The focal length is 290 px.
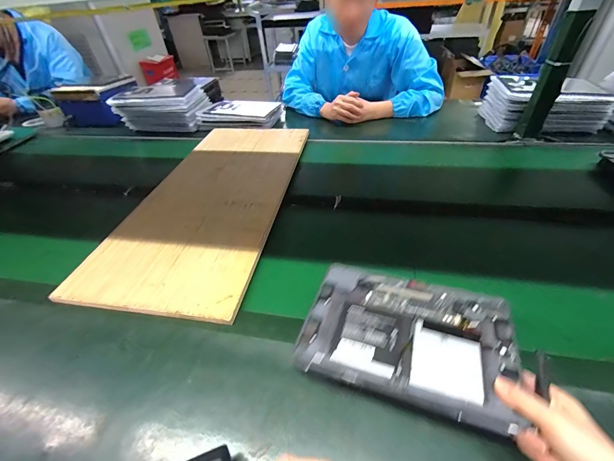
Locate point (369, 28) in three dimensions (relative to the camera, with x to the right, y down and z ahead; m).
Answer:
(0.216, -0.701, 1.009)

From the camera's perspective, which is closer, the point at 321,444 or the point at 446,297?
the point at 321,444

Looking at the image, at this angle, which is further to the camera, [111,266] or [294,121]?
[294,121]

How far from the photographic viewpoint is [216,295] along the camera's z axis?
48.9cm

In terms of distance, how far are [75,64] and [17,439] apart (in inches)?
70.19

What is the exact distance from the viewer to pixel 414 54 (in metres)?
0.996

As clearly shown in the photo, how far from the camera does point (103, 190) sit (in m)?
1.091

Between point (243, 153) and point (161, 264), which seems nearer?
point (161, 264)

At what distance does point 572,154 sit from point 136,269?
1101 mm

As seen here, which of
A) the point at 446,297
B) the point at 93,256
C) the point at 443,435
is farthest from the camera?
the point at 93,256

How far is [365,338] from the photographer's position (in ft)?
1.224

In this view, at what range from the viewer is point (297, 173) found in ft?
2.757

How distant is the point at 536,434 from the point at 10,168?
5.115 feet

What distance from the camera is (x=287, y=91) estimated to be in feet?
3.754

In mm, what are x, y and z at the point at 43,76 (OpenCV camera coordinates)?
(-1193, -698, 1313)

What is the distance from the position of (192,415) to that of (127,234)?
1.360ft

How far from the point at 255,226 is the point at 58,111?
45.70 inches

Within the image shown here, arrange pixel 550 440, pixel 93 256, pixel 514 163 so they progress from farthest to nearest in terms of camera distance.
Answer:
1. pixel 514 163
2. pixel 93 256
3. pixel 550 440

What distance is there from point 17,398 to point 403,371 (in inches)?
21.35

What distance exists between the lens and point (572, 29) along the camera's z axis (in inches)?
25.39

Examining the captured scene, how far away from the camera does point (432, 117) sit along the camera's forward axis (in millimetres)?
1026

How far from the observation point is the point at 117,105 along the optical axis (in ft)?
3.238

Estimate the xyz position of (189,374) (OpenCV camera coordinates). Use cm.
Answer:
(-17.1, 21.0, 42.3)
